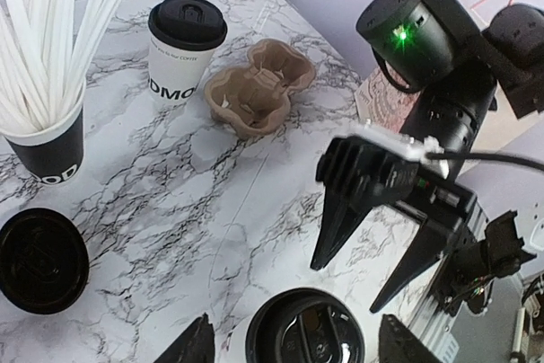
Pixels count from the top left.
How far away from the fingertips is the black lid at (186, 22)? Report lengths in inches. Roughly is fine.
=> Estimated at 11 in.
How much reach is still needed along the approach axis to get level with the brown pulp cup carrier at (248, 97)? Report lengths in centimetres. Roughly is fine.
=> 35 cm from the fingertips.
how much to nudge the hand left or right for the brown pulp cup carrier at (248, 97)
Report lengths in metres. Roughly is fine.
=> 0.06 m left or so.
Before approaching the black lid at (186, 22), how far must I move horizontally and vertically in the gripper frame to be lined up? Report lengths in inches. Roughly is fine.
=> Go 4 in left and 5 in up.
